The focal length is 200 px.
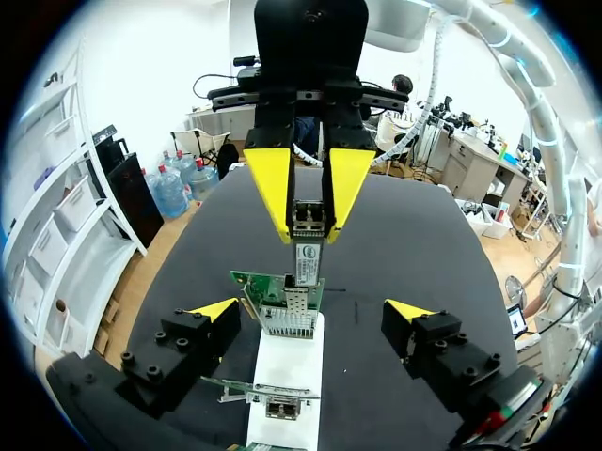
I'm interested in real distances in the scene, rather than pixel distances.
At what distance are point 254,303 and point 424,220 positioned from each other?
1.360ft

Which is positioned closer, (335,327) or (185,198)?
(335,327)

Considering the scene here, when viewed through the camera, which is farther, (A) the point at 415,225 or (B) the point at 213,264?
(A) the point at 415,225

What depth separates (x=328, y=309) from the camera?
0.859ft

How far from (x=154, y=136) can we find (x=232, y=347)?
227.1 centimetres

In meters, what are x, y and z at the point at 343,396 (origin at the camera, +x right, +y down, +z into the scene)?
(0.040, 0.199, 0.172)

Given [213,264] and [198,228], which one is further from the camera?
[198,228]

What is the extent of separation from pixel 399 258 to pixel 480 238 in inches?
73.00

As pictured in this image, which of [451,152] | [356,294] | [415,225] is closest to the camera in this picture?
[356,294]

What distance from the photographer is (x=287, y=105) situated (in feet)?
0.379

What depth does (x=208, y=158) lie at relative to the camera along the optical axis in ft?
5.995

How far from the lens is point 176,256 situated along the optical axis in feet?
1.017

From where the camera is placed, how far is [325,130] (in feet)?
0.381

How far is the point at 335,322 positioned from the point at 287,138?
23.3cm

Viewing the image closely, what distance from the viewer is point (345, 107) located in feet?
0.393

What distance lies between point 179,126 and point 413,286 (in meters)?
2.689

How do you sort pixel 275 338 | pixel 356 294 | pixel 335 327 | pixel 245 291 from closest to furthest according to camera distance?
pixel 245 291 → pixel 275 338 → pixel 335 327 → pixel 356 294

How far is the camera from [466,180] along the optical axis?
135.7cm

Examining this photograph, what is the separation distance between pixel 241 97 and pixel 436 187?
60.6cm

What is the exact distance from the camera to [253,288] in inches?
5.48

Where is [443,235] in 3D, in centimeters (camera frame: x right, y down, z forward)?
(30.0, 1.3, 37.4)

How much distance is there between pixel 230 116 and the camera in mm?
2549

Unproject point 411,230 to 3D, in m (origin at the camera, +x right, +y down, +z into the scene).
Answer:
(0.214, 0.002, 0.381)
